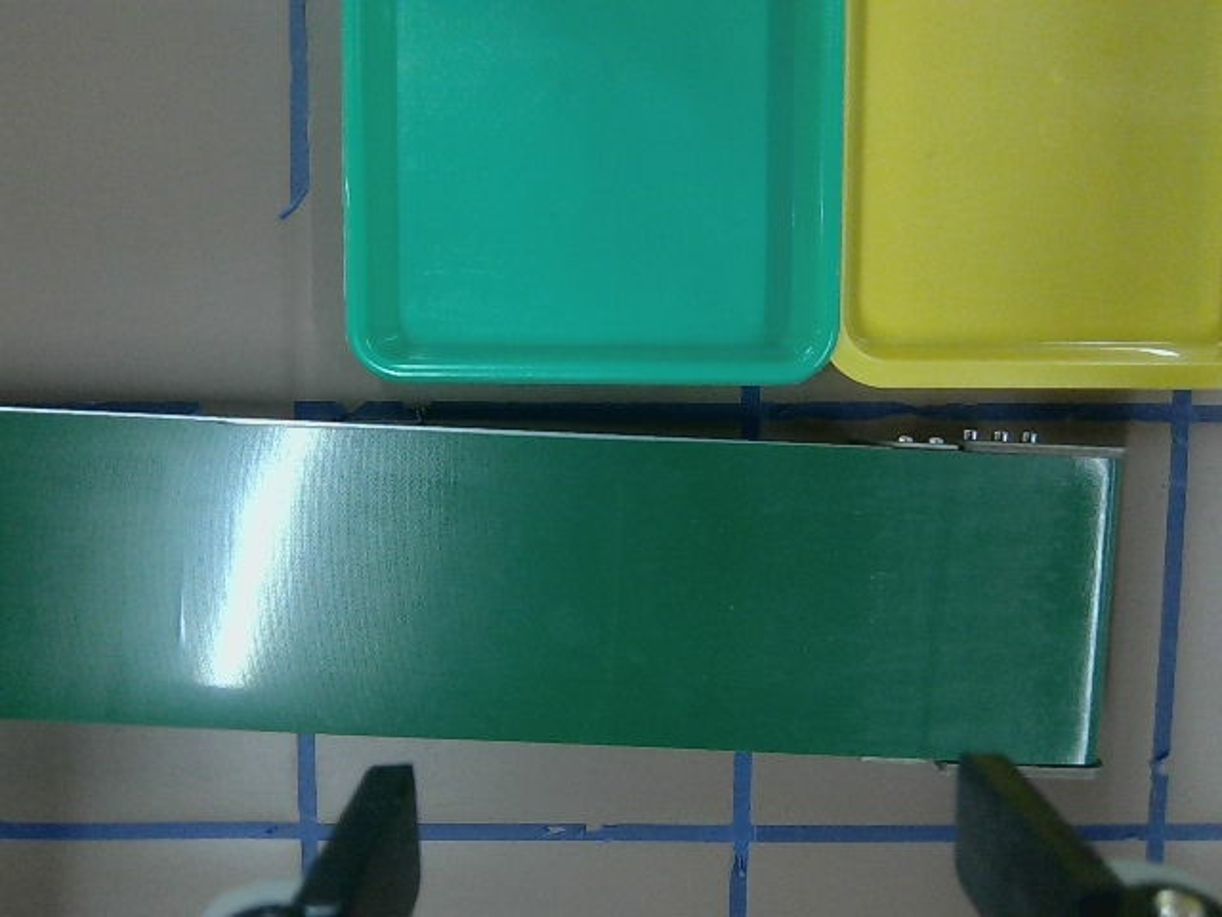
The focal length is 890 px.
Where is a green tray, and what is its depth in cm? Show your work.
Pixel: (596, 182)
Endpoints: (346, 191), (839, 191)
Size in the image = 839 − 346 = 493 px
Actual size ≈ 24.7 cm
Distance = focal length × actual size / size in the image = 890 × 24.7 / 493 = 44.6 cm
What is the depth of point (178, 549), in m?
0.417
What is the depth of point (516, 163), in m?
0.469
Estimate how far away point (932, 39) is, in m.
0.465
